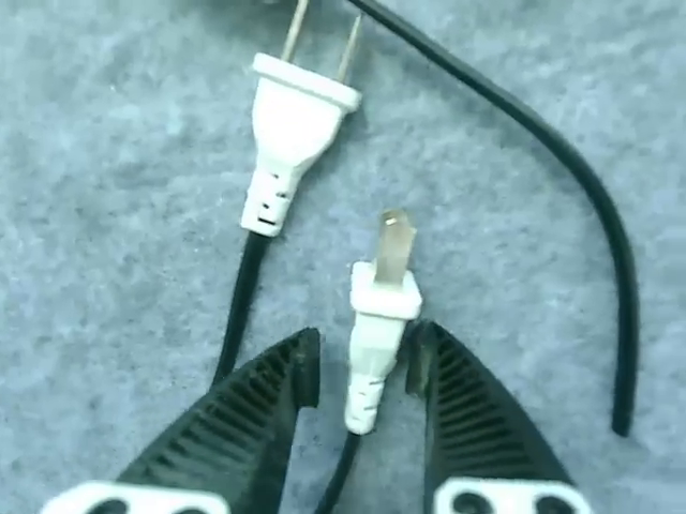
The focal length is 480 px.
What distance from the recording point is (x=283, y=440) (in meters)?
0.103

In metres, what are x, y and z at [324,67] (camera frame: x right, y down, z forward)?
(-0.009, -0.051, 0.130)

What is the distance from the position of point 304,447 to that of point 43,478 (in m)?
0.098

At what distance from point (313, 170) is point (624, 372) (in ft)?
0.338

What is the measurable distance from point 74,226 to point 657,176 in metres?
0.167

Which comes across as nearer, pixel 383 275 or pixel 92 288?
pixel 383 275

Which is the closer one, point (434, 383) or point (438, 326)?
point (434, 383)

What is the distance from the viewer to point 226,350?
149mm

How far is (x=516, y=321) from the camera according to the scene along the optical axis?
0.453 feet

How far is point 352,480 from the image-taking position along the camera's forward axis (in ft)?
0.511

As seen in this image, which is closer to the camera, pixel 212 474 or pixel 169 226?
pixel 212 474

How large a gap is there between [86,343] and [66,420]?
0.100 ft

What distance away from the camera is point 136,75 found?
13.8cm

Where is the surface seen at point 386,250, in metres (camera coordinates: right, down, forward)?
(0.008, -0.002, 0.123)

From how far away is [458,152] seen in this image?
0.130 metres

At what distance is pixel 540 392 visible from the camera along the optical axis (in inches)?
5.57

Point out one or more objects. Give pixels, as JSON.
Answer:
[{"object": "loose black cable", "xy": [596, 191]}]

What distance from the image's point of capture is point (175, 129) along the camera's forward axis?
139 mm
